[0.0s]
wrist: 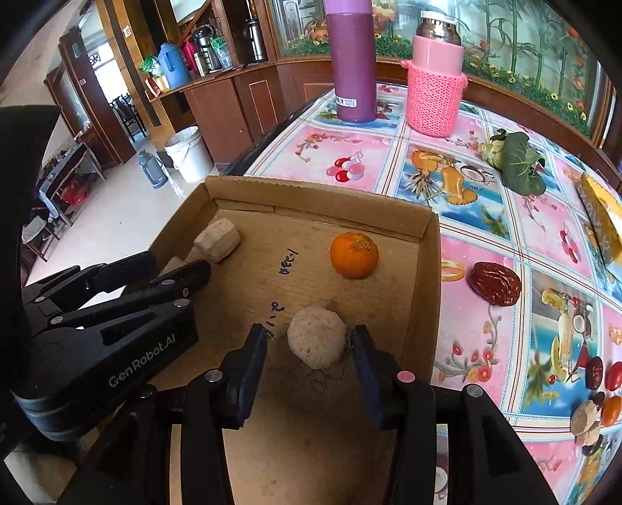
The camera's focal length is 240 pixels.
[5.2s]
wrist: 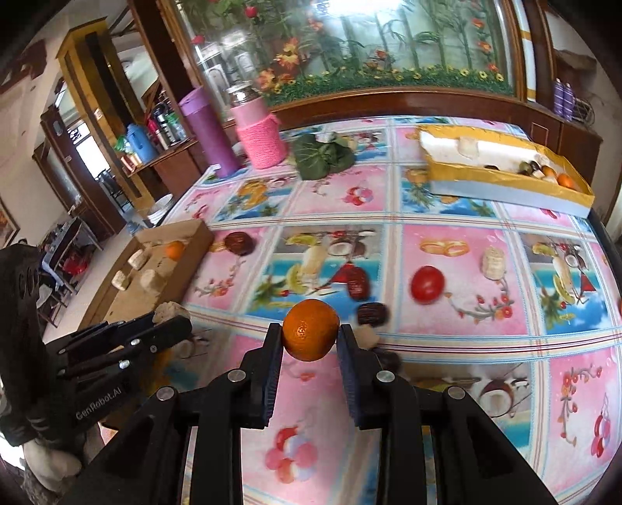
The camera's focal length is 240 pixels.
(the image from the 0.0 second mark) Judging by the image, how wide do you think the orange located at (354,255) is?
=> 0.033 meters
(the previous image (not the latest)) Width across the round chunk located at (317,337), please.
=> 0.033 meters
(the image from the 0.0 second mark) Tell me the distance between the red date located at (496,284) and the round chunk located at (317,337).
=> 0.130 meters
